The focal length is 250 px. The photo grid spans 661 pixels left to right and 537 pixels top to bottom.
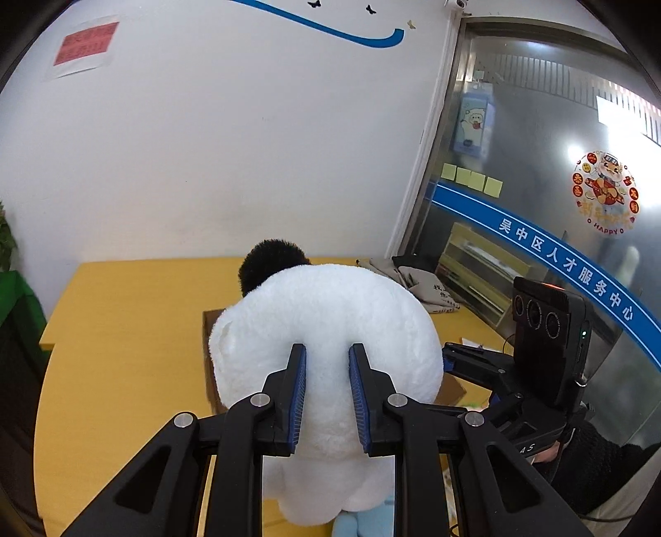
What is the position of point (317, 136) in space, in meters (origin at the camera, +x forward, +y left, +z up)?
(0.770, 0.036, 0.509)

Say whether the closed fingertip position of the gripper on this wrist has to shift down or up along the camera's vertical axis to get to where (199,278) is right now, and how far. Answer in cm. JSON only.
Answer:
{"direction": "up", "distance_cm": 5.5}

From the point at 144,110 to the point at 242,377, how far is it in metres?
0.802

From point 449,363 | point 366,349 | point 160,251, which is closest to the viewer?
point 366,349

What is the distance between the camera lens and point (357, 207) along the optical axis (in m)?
1.003

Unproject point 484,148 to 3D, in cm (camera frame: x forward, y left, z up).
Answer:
(83.4, -67.9, 59.3)

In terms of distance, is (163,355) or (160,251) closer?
(163,355)

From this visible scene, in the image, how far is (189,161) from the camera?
621 millimetres

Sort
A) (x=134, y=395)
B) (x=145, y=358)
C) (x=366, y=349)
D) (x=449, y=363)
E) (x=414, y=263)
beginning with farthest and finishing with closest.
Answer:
1. (x=414, y=263)
2. (x=145, y=358)
3. (x=134, y=395)
4. (x=449, y=363)
5. (x=366, y=349)

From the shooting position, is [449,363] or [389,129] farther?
[389,129]

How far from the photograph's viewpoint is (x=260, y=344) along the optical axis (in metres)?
0.135

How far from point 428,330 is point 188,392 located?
417mm

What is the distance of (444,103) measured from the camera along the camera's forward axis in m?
0.879

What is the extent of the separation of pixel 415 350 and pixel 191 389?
16.31 inches

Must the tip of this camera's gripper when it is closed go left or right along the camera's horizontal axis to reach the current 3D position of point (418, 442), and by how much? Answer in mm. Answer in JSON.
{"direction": "right", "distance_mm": 28}

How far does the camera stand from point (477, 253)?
3.125ft

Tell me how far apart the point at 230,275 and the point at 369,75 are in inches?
34.50

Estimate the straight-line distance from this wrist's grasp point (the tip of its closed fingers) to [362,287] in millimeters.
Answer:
40

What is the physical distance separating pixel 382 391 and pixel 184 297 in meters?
0.645

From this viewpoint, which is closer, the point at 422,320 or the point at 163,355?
the point at 422,320

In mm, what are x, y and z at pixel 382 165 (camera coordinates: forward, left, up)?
(945, -221, 492)

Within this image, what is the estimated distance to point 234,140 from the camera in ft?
2.140

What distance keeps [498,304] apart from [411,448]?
3.459 ft

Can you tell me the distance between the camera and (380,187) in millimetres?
1003

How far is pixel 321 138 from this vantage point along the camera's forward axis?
778 millimetres

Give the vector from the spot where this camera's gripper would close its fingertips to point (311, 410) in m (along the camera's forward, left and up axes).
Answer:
(-0.019, 0.008, -0.025)

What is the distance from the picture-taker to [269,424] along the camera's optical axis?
75mm
